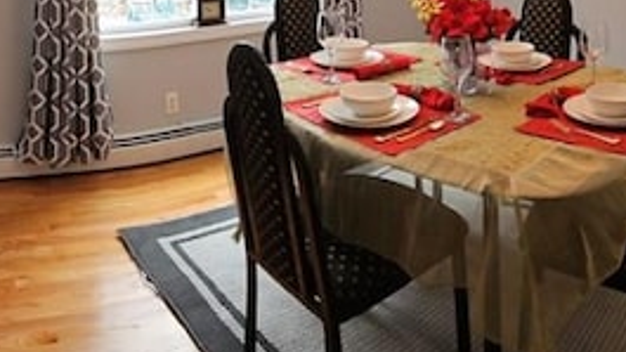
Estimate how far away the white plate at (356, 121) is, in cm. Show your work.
Edges: (317, 110), (419, 108)
Real size ≈ 29.0 cm
Apparent size = sqrt((419 - 317)^2 + (110 - 108)^2) = 102 px
Focal length ≈ 720 px
Distance = focal length * real size / apparent size = 720 * 29.0 / 102 = 204.7 cm
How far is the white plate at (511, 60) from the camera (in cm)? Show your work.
Edges: (479, 58), (551, 58)
Real size ≈ 25.8 cm
Apparent size = 551 - 479 = 72 px
Distance = focal length * real size / apparent size = 720 * 25.8 / 72 = 258.0 cm
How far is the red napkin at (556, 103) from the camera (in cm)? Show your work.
Edges: (526, 115), (581, 91)
Real size ≈ 18.2 cm
Apparent size = sqrt((581 - 526)^2 + (115 - 91)^2) = 60 px
Distance = focal length * real size / apparent size = 720 * 18.2 / 60 = 218.4 cm
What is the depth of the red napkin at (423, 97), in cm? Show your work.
Edges: (399, 92), (453, 97)
Real size ≈ 16.7 cm
Apparent size = sqrt((453 - 399)^2 + (97 - 92)^2) = 54 px
Distance = focal length * real size / apparent size = 720 * 16.7 / 54 = 222.7 cm
